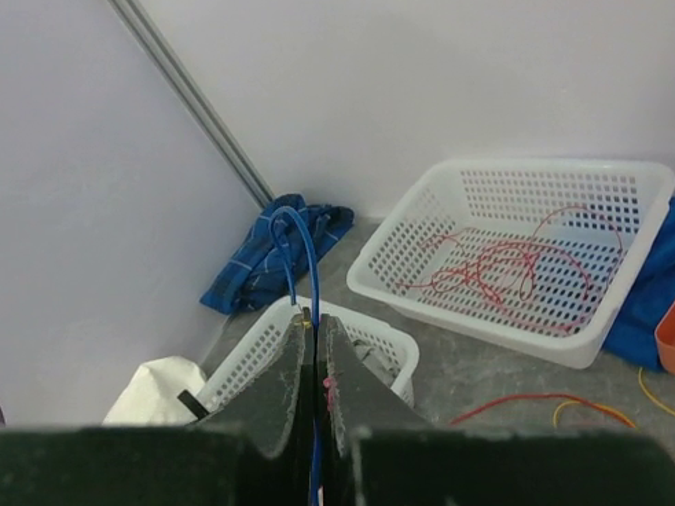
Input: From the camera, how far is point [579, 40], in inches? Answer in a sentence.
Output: Relative to the camera, point [579, 40] sits at a depth of 23.6 in.
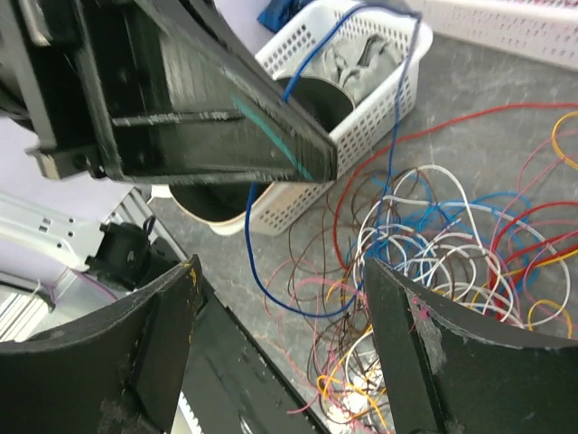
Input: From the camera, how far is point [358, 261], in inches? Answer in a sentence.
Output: Relative to the camera, point [358, 261] sits at a depth of 16.8 in.
